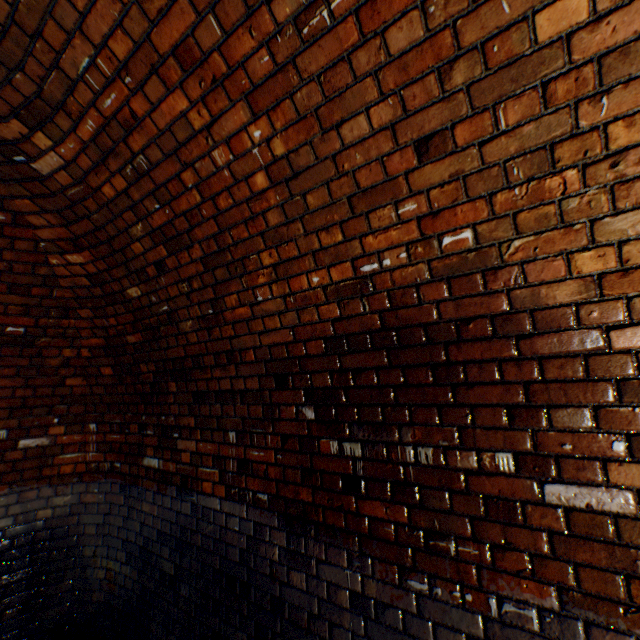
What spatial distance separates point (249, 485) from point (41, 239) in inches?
96.5

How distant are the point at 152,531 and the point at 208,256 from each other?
7.85 ft

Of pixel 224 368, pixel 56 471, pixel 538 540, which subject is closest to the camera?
pixel 538 540

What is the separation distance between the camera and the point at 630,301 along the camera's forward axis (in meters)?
1.07

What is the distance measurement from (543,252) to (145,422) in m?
3.20

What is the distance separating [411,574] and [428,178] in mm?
1745

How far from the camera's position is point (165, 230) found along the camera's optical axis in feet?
6.83

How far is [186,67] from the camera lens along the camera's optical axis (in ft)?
4.55

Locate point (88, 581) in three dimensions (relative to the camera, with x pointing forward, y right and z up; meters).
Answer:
(2.96, -2.14, -2.42)

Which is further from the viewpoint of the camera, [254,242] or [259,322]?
[259,322]

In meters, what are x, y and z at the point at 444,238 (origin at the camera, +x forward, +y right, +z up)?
(1.32, 0.52, 0.34)

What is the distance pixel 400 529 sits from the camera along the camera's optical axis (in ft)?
4.99

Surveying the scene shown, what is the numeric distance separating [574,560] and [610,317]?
34.7 inches

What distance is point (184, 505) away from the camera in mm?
2492

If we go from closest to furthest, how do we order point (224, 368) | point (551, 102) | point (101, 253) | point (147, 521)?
1. point (551, 102)
2. point (224, 368)
3. point (101, 253)
4. point (147, 521)

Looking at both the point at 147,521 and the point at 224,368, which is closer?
the point at 224,368

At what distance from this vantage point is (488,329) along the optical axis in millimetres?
1319

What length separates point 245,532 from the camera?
2.09 metres

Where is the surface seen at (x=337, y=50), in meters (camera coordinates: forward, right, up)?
(1.17, 0.06, 0.98)

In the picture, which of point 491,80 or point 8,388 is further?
point 8,388

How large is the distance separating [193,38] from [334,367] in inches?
62.7

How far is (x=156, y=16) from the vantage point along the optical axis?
4.19 feet

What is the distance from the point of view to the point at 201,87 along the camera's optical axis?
142cm
